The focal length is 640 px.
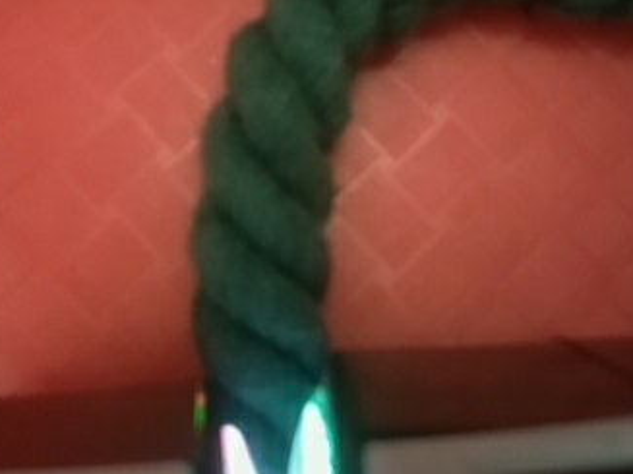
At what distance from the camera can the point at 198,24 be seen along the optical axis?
7.0 cm

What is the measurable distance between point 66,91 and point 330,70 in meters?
0.030

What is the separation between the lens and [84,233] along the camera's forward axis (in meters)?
0.069

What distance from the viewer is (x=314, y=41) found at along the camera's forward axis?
0.061 meters

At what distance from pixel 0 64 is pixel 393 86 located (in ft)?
0.145

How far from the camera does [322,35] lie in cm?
6.1

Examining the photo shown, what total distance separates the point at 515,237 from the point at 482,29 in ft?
0.076

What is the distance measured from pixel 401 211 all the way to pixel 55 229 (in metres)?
0.038

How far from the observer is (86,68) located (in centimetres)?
6.9

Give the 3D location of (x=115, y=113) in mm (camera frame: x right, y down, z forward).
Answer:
(-22, -14, 69)

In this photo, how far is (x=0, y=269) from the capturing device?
0.068 meters

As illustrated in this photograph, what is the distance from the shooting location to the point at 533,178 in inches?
2.79

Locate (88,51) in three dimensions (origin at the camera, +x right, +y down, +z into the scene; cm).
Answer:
(-2.6, -2.1, 6.9)

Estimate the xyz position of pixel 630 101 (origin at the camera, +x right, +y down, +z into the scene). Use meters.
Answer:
(0.035, -0.015, 0.072)

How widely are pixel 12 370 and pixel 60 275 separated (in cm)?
1.2

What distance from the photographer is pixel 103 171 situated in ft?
0.227

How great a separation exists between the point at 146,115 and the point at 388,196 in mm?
28

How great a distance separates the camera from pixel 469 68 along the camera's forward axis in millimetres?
70
